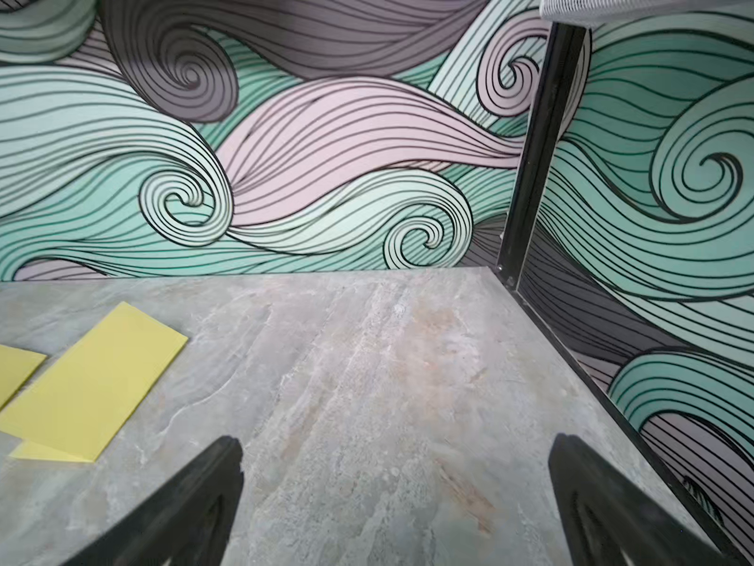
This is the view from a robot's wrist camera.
Prompt: In gripper-forward terms, how far away is the paper at <69, 413> from the tips? Roughly is fine.
Response: Approximately 0.11 m.

Prompt: quick check: the paper at <69, 413> left or right of the tool tip
Response: Left.

